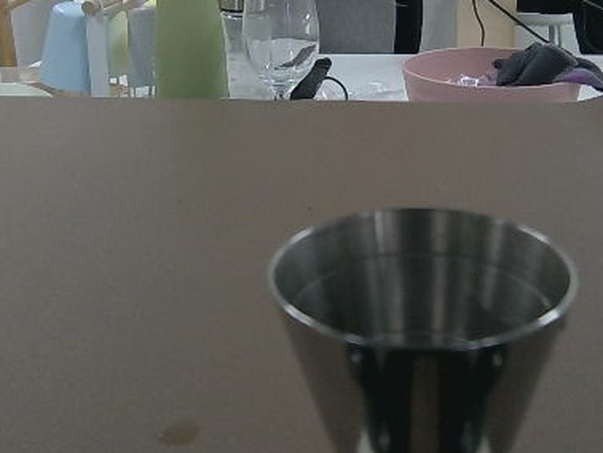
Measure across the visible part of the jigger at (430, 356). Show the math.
Physical size ≈ 4.3 cm
Opposite edges: (297, 356), (546, 356)
Size in pixels = 546 − 297 = 249 px
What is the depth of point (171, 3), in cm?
68.8
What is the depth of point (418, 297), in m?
0.146
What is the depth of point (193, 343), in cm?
30.4
